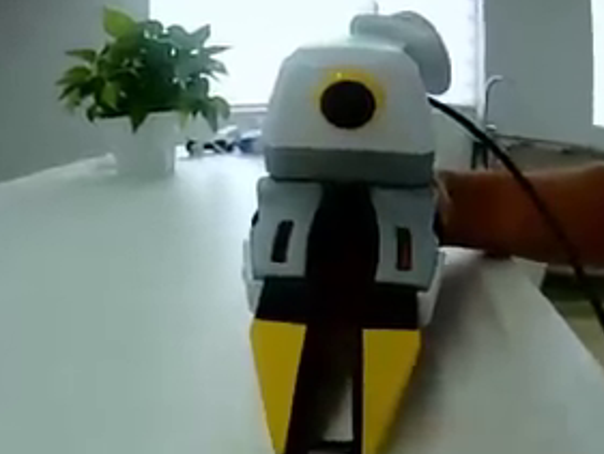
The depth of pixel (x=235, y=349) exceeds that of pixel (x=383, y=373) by 67 mm.
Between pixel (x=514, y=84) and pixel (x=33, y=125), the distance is 2562 mm.
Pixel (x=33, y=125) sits 2258 mm from the camera.
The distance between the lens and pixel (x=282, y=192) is 219 mm.
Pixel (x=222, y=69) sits 1039 mm from the camera.
